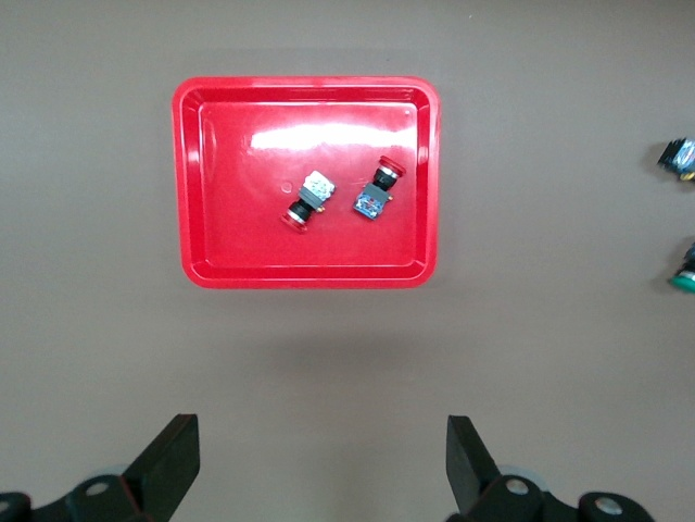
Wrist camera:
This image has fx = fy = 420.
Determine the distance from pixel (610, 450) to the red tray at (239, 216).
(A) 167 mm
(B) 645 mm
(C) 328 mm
(B)

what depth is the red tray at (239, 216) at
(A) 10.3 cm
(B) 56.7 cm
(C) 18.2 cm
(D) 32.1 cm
(B)

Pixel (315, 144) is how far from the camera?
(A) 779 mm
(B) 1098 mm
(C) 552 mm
(C)

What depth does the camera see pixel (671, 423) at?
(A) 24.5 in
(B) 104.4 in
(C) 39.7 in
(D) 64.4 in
(A)

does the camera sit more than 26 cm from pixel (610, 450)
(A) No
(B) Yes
(B)

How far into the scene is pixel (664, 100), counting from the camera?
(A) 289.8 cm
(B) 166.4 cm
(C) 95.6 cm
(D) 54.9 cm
(D)

